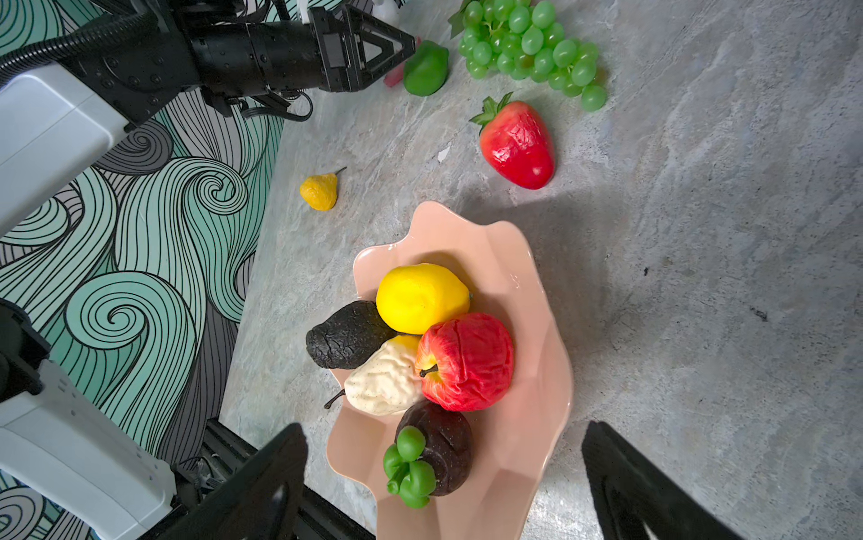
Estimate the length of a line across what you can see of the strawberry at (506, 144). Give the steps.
Real span ≈ 5.7 cm
Opposite edges: (482, 153), (547, 130)
Apparent span = √((547 - 482)² + (153 - 130)²) = 69 px
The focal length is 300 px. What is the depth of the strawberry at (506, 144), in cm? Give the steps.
Depth = focal length × real span / apparent span = 300 × 5.7 / 69 = 24.8 cm
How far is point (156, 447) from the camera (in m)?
0.599
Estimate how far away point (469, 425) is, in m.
0.233
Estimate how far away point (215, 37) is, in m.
0.270
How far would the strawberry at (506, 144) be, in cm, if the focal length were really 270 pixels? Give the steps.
Depth = focal length × real span / apparent span = 270 × 5.7 / 69 = 22.3 cm
